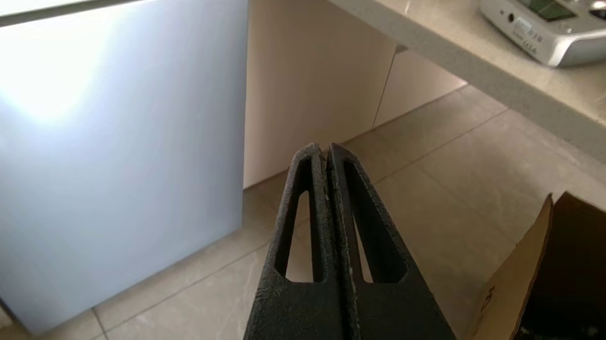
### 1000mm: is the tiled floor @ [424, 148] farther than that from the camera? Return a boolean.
True

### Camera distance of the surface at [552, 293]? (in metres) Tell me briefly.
The depth of the surface at [552, 293] is 1.258m.

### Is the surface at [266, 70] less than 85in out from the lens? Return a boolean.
True

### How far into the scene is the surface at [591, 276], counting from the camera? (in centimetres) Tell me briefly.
The depth of the surface at [591, 276] is 116.9cm.

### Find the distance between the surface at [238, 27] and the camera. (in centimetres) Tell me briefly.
The distance from the camera to the surface at [238, 27] is 82.8cm.

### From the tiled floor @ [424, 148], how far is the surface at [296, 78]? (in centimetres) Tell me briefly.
Going straight from the tiled floor @ [424, 148] to the surface at [296, 78] covers 78.9cm.

